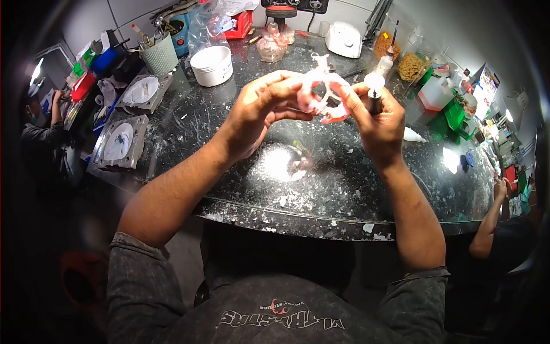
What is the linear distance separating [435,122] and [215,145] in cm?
59.8

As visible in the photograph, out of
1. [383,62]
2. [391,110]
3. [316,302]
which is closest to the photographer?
[391,110]

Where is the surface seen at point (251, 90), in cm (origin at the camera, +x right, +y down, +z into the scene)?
(-3.4, -9.3, 19.6)

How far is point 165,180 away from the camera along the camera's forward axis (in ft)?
0.65

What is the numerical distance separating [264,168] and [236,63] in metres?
0.30

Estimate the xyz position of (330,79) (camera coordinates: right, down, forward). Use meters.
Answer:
(0.066, -0.116, 0.203)

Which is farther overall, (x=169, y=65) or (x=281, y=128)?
(x=169, y=65)

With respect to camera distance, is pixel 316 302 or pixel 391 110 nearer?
pixel 391 110

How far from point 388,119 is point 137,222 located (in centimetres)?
35.6

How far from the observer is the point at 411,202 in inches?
7.89

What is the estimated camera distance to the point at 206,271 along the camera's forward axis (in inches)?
16.40

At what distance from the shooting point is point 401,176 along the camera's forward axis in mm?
203

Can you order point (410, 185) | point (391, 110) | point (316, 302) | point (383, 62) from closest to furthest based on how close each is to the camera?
1. point (391, 110)
2. point (410, 185)
3. point (316, 302)
4. point (383, 62)

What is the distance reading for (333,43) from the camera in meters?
0.40

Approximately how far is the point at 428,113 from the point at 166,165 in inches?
27.50

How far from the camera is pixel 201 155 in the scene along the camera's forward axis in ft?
0.67

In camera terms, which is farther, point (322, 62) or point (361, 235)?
point (361, 235)

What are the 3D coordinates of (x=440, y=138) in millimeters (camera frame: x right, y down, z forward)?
(474, -88, 350)

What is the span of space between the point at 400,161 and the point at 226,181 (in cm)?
26.3

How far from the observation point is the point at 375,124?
7.56 inches

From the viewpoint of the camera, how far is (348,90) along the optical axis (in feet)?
0.66

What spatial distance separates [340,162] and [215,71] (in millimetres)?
309

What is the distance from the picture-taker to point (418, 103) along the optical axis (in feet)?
1.28
